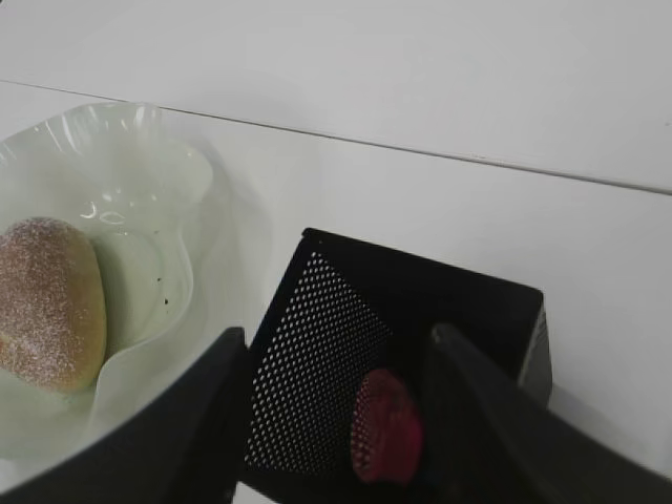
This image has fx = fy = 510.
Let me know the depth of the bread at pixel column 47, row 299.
Depth: 267 millimetres.
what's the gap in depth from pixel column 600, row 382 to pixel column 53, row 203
146 millimetres farther.
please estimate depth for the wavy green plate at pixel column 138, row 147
The wavy green plate at pixel column 138, row 147 sits about 331 millimetres away.
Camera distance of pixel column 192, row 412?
Roughly 82 millimetres from the viewpoint.
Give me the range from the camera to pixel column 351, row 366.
Close to 200 millimetres.
